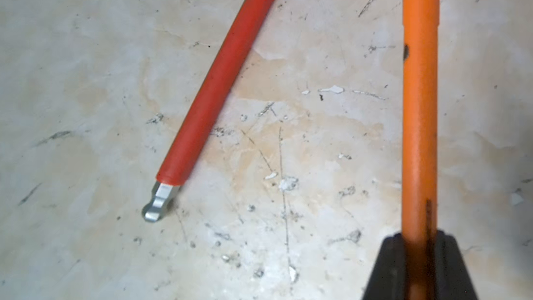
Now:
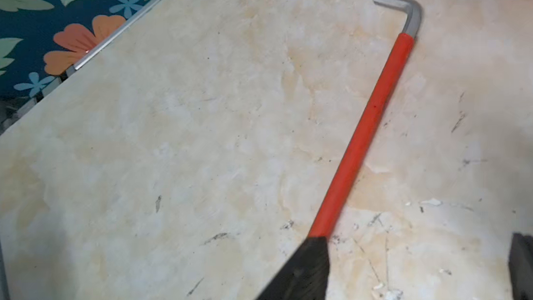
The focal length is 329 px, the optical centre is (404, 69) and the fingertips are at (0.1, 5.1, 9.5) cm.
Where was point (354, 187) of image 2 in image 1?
[240, 76]
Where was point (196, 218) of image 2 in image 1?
[22, 116]
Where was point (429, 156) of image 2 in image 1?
[331, 42]
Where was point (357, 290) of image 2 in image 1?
[246, 181]
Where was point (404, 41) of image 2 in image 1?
out of view
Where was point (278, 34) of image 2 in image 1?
out of view
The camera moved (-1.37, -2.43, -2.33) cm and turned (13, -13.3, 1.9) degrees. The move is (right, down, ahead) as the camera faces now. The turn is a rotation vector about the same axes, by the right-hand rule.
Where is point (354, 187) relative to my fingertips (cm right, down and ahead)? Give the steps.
Same point in image 1: (240, 76)
Lens distortion: small, but non-square pixels can throw off triangulation
Depth by eye ≈ 22.5 cm
Right of the camera ≈ -3.4 cm
Down from the camera ≈ 7.6 cm
Offset = (right, down, depth) - fingertips = (-3.4, 7.6, 22.5) - (0.1, 5.1, 9.5) = (-3.5, 2.5, 13.0) cm
If I closed now, would that point be between the fingertips? no
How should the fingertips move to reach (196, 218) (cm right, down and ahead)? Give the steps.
Same point in image 1: (22, 116)
Lens distortion: small
With the camera's turn undone = (22, 116) rotated by (-13, 13.3, -1.9) degrees = (153, 188)
Shift in x = 153 - 196 = -43 px
Pixels from centre = 153 - 404 = -251 px
Depth = (focal length · move right - pixels from centre · move ahead) / shift = (329 · (-1.37) - (-251) · (-2.33)) / (-43) = (-450.73 - 584.83) / (-43) = -1035.56 / (-43) = 24.1 cm
Right of the camera ≈ -15.3 cm
Down from the camera ≈ 10.3 cm
Offset = (right, down, depth) - fingertips = (-15.3, 10.3, 24.1) - (0.1, 5.1, 9.5) = (-15.4, 5.2, 14.6) cm
If I closed now, would that point be between the fingertips? no
